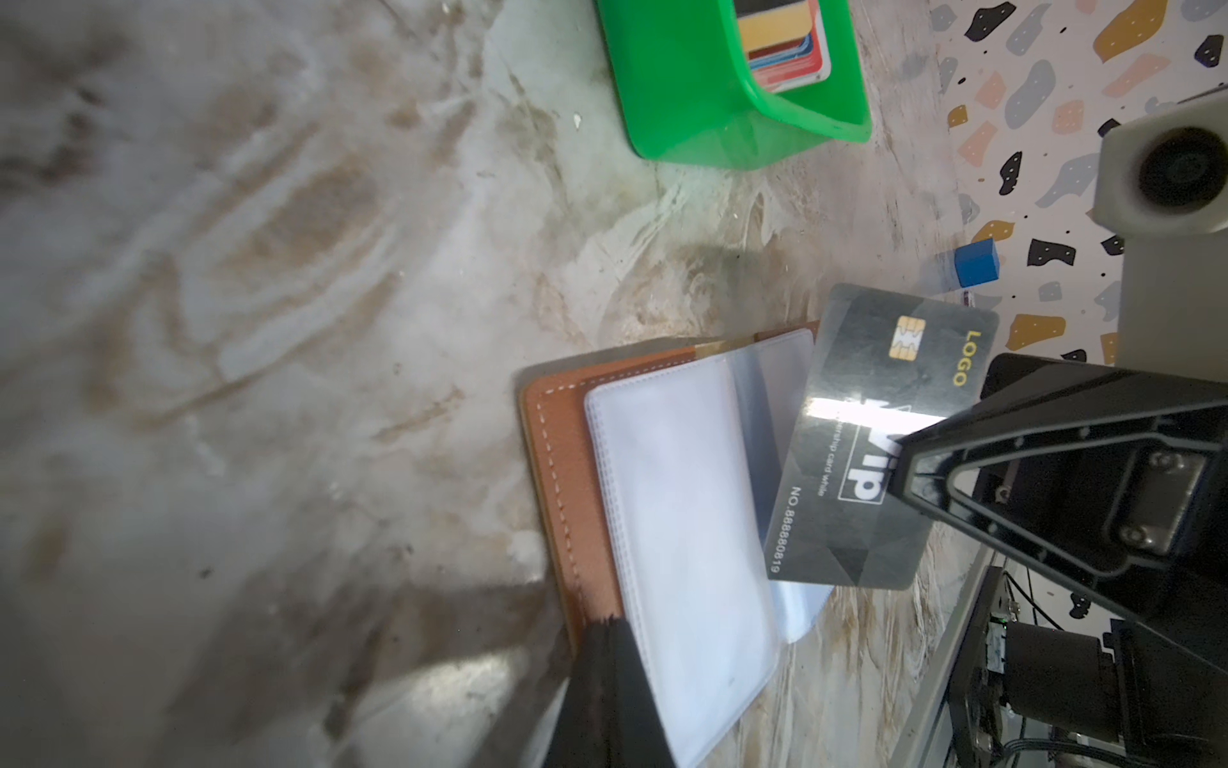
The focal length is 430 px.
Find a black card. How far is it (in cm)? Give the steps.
Pixel: (836, 465)
Opposite edges: (841, 585), (917, 297)
Span in pixels = √((917 - 841)² + (585 - 297)²) = 298 px
Real span ≈ 8.5 cm
Depth = focal length · real span / span in pixels = 430 · 8.5 / 298 = 12.3 cm
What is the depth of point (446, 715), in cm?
8.0
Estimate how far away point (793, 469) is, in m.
0.130
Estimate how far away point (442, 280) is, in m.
0.087
